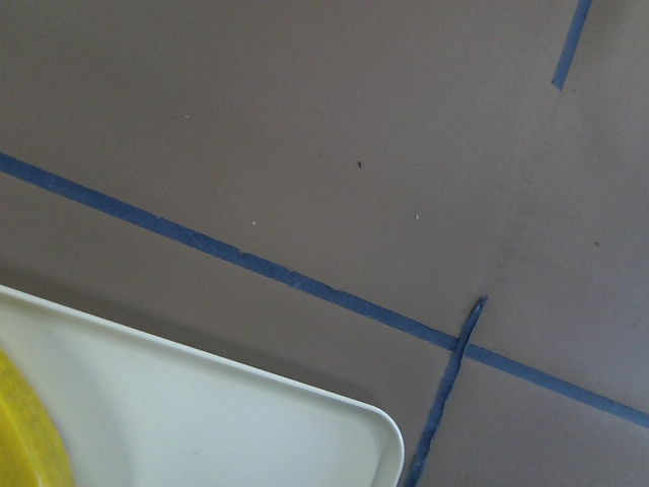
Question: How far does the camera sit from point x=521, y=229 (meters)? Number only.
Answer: 0.343

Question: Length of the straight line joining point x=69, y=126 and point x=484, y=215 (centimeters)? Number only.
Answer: 27.4

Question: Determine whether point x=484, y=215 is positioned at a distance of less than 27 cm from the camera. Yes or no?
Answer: no

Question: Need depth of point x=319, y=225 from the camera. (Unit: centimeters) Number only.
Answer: 30.8

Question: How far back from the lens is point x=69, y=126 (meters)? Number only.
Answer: 0.274

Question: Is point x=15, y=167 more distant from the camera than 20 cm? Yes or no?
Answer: yes

